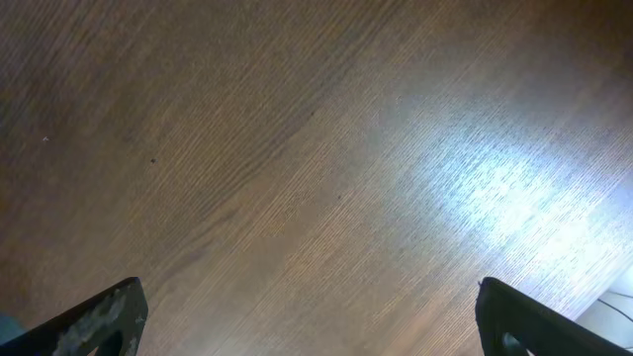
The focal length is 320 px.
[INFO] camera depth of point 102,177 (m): 0.27
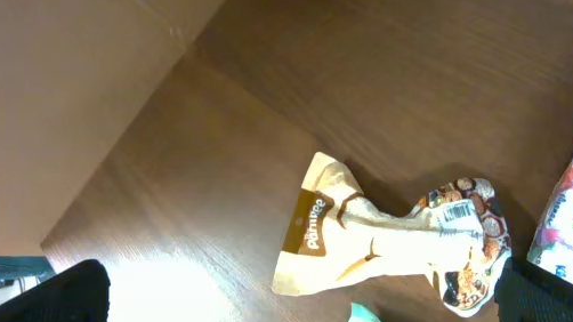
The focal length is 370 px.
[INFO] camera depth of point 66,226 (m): 0.60
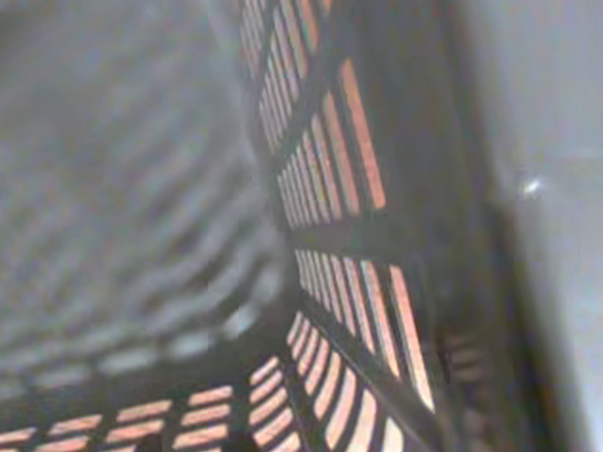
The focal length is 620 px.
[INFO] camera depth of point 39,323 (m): 0.31
